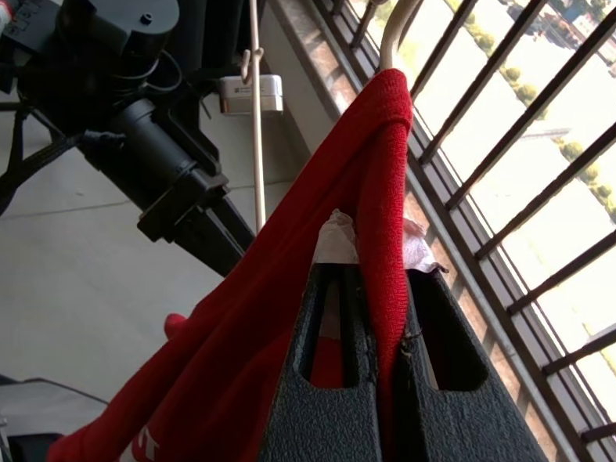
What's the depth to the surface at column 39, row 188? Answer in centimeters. Approx. 122.4 centimeters.
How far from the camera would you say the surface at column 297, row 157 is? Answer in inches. Approx. 59.4 inches.
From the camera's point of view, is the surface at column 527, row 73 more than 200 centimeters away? No.
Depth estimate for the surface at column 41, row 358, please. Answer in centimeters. Approx. 100.7 centimeters.
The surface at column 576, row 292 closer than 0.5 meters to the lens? No.
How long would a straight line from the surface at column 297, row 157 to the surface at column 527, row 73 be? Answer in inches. Approx. 29.1 inches.
